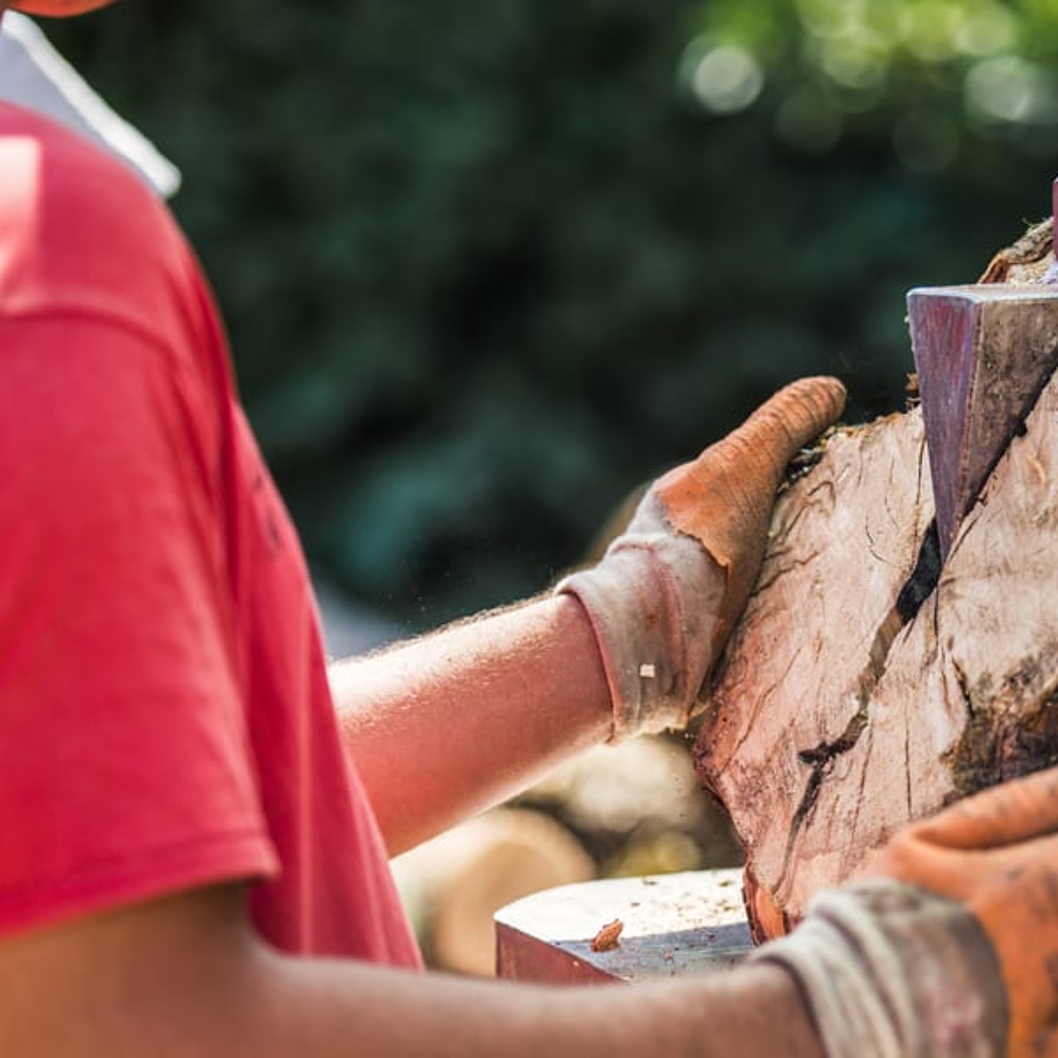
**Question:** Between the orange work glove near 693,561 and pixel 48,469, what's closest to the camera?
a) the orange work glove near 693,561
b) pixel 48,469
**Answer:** b

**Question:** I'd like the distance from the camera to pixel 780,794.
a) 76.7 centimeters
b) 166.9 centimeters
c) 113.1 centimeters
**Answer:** c

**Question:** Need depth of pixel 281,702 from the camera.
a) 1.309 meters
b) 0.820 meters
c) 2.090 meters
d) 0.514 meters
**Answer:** b

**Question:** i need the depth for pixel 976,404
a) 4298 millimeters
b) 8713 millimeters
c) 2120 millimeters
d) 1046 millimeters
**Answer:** d

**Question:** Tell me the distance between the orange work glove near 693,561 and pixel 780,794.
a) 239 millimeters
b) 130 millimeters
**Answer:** b

